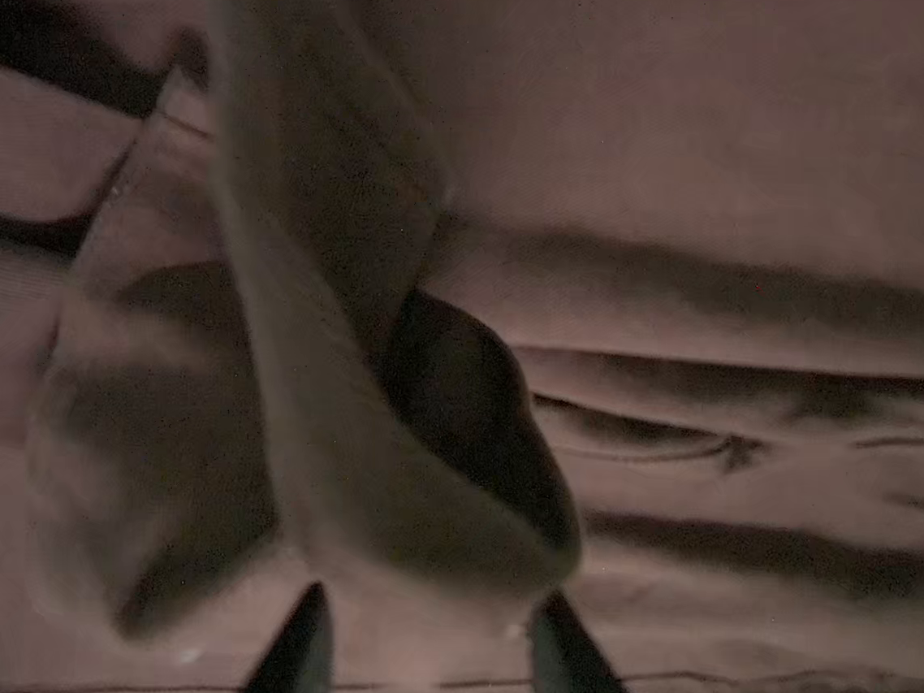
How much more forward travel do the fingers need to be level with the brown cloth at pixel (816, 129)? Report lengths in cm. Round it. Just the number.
12
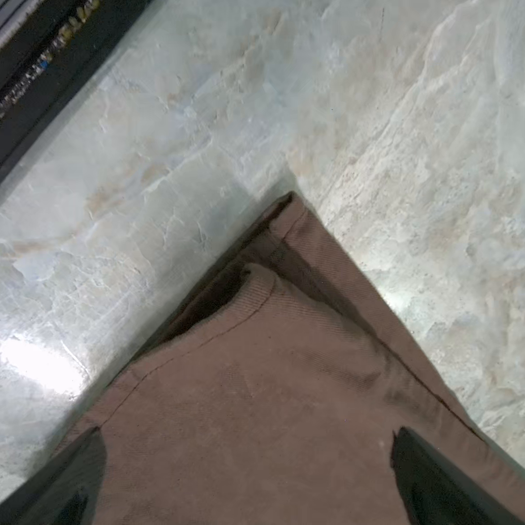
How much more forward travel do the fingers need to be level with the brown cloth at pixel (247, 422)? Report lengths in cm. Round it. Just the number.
8
